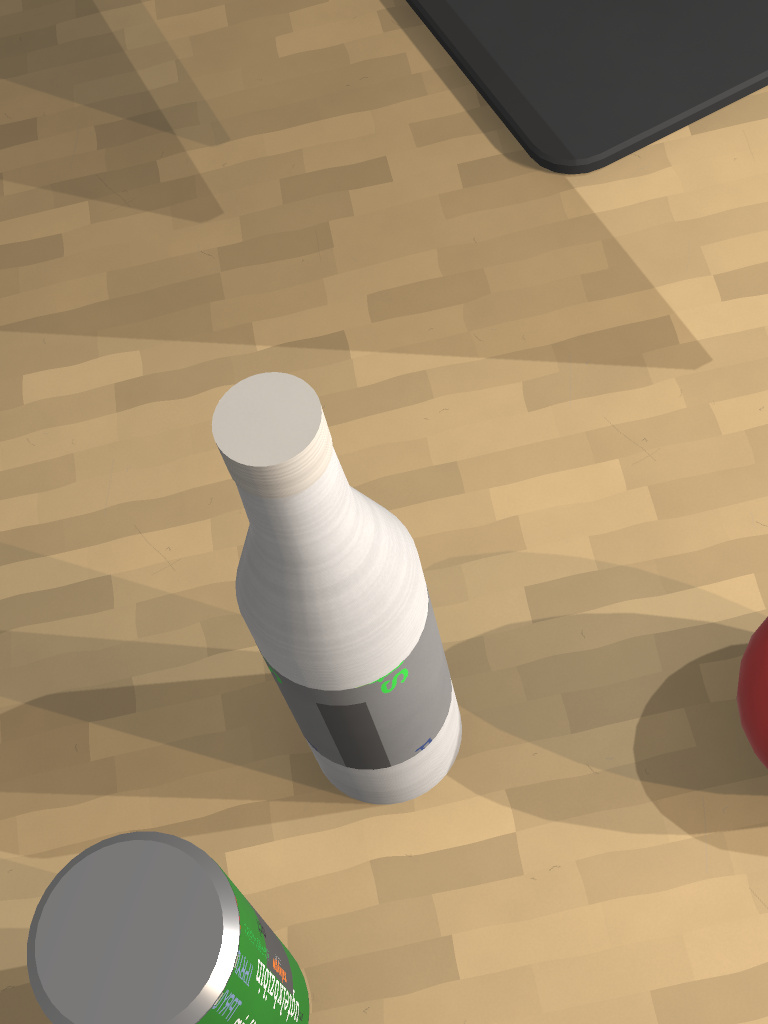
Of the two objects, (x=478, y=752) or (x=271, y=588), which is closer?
(x=271, y=588)

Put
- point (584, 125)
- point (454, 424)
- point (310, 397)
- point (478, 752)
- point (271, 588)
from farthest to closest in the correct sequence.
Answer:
1. point (584, 125)
2. point (454, 424)
3. point (478, 752)
4. point (271, 588)
5. point (310, 397)

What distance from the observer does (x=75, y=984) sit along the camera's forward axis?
1.466 ft

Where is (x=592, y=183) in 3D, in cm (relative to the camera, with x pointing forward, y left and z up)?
(72.6, -10.0, 15.8)

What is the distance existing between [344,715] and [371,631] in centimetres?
5.3

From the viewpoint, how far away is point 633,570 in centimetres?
62.2

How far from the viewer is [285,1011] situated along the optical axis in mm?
513

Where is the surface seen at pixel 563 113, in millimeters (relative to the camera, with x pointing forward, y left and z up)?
(737, -88, 194)

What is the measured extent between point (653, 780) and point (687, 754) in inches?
0.66

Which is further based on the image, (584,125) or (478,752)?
(584,125)

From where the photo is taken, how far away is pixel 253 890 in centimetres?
57.9

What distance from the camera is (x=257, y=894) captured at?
0.578m

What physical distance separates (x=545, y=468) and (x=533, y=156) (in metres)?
0.174

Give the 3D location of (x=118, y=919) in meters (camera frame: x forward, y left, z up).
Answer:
(0.455, 0.080, -0.123)

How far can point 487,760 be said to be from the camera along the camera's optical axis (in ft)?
1.940

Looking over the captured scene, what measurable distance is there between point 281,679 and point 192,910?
83 mm

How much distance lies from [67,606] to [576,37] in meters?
0.380

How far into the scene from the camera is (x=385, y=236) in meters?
0.728

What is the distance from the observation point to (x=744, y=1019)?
0.531 meters

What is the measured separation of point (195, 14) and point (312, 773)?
443 mm

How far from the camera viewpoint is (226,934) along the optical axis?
0.449 m

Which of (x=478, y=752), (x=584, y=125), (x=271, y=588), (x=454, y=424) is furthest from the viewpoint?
(x=584, y=125)

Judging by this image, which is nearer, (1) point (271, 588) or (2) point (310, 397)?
(2) point (310, 397)
